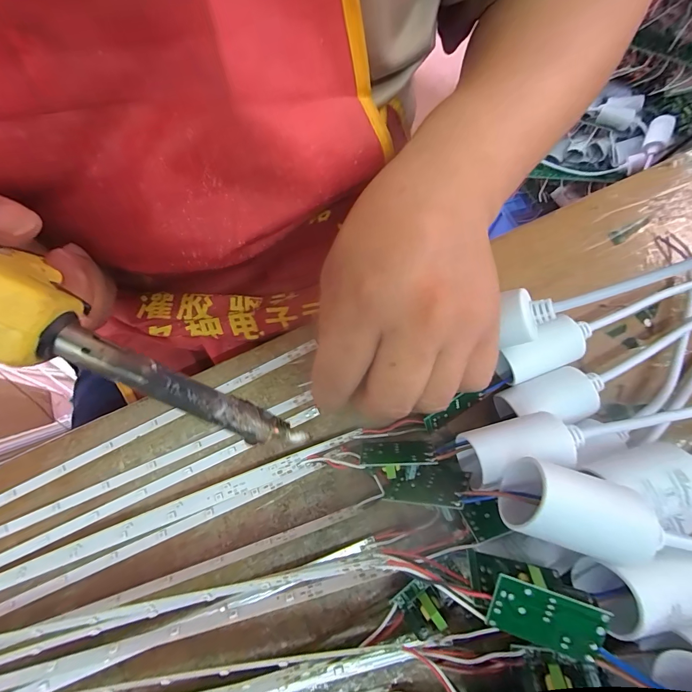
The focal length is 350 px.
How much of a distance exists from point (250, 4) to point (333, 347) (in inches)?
5.86

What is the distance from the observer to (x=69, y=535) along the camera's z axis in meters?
0.183

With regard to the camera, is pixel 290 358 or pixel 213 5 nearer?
pixel 213 5

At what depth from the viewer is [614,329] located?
22.1 centimetres

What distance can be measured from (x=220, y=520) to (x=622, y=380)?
0.788 ft

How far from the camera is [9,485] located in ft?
0.630

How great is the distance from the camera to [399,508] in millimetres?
186

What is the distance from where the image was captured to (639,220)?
9.53 inches

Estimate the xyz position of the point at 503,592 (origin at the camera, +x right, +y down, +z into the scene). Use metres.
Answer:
(0.055, 0.087, 0.125)

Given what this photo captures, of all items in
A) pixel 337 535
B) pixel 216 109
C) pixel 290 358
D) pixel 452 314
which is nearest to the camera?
pixel 452 314

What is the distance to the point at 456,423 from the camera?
0.203 m

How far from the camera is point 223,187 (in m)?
0.188

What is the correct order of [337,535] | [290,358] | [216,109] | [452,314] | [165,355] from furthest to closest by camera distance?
[165,355], [290,358], [337,535], [216,109], [452,314]

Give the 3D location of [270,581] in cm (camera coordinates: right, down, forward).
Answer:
(-3.1, 9.7, 14.5)

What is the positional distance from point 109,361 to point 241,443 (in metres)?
0.088

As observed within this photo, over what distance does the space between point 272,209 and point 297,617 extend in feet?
0.697

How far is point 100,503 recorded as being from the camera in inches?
7.50

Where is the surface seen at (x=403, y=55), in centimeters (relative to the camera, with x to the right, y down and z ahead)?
(3.4, -17.3, 21.0)

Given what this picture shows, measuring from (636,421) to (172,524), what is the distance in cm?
24.2

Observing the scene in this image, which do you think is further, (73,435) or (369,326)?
(73,435)

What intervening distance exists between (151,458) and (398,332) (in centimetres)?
15.8

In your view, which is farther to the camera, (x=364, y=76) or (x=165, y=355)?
(x=165, y=355)

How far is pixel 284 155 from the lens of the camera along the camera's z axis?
0.603 feet
